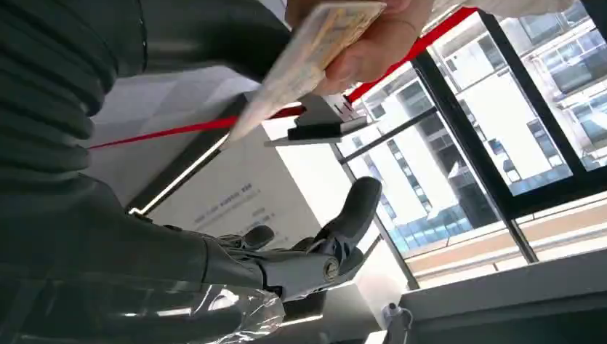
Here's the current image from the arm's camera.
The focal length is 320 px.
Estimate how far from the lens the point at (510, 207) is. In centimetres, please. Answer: 335.3 centimetres.
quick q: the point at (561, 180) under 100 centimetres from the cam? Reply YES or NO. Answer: NO
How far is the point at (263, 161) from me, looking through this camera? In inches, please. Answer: I'd say 145.5 inches.
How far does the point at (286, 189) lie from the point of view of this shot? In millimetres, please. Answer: Its depth is about 3598 millimetres.
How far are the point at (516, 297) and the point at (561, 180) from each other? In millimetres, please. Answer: Roughly 1313 millimetres.
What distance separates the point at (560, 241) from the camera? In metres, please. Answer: The point at (560, 241) sits about 3.353 metres away.
